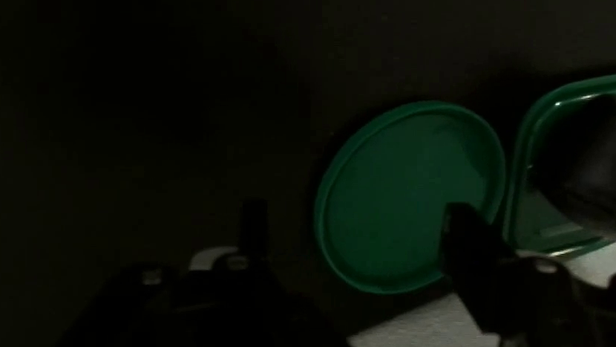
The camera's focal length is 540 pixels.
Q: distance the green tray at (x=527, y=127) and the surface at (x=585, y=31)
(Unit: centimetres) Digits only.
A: 4.3
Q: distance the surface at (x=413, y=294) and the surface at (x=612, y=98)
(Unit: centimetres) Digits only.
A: 11.4
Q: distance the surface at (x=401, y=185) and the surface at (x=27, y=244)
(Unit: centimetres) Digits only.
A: 14.1
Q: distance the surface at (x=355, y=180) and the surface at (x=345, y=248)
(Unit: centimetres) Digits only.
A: 3.1
